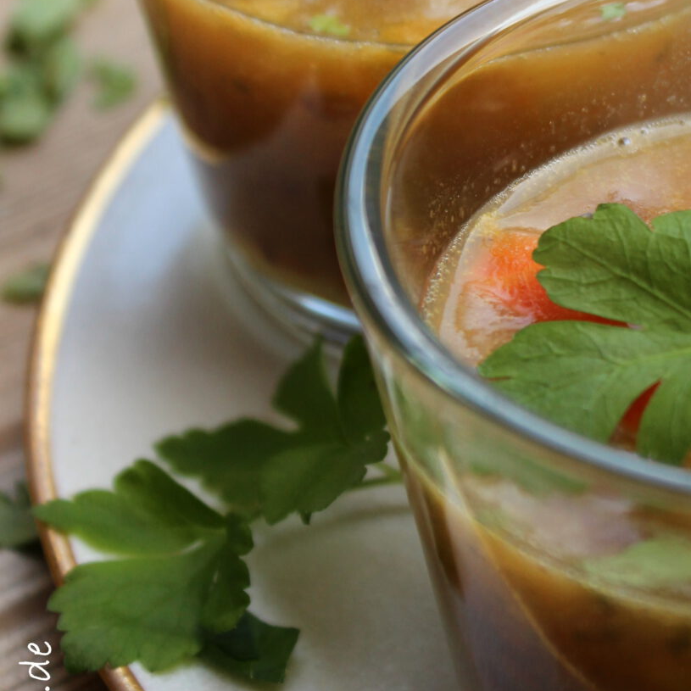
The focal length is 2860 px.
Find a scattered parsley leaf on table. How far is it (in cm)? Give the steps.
Pixel: (205, 542)
Endpoints: (69, 667), (371, 376)
Apparent span = sqrt((371 - 69)^2 + (667 - 376)^2) = 419 px
True span: about 4.3 cm
Depth = focal length * true span / apparent span = 2860 * 4.3 / 419 = 29.4 cm
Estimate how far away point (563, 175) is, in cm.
28.7
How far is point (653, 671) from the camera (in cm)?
24.3
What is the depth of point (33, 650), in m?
0.30
